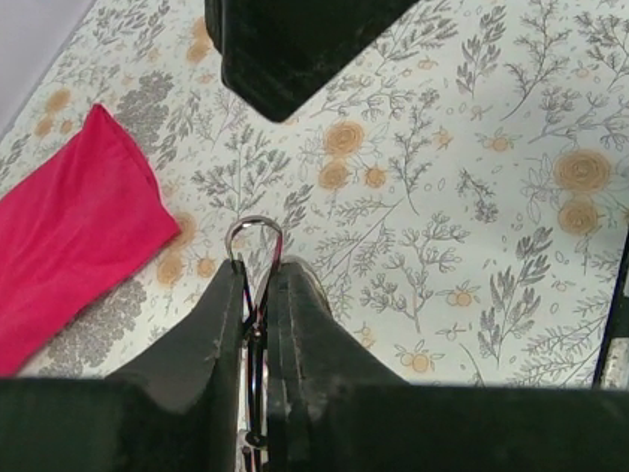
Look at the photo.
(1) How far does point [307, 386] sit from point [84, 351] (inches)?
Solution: 20.3 inches
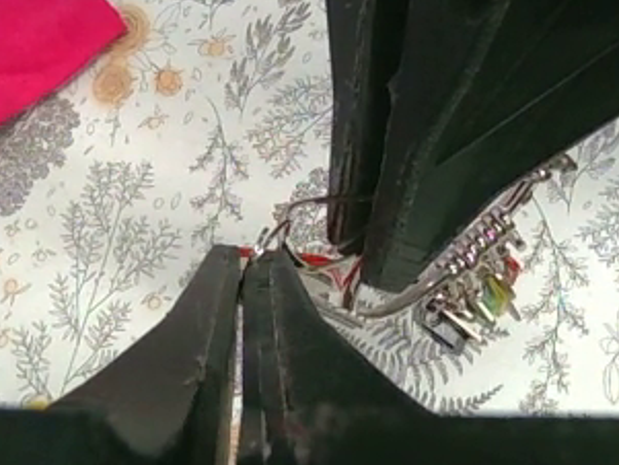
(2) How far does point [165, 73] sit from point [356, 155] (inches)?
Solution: 15.6 inches
